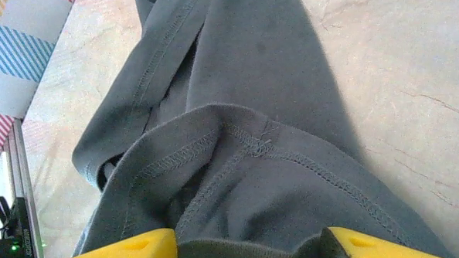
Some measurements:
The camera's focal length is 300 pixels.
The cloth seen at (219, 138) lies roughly 0.068 meters from the fingertips.
